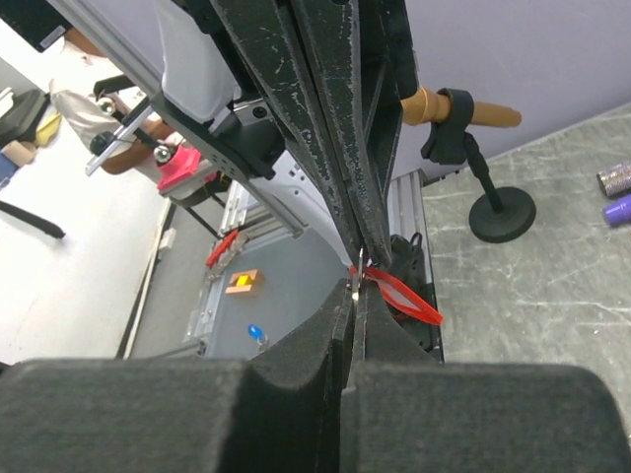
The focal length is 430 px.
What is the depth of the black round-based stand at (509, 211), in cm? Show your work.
Physical span ~ 10.9 cm
Edge pixels: (471, 231), (532, 200)
Span in pixels = sqrt((532 - 471)**2 + (231 - 200)**2) = 68 px
Distance = focal length * physical span / span in pixels = 430 * 10.9 / 68 = 68.9 cm
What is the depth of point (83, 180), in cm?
265.7
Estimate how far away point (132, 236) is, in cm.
282.3
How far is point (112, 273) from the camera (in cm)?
259.4
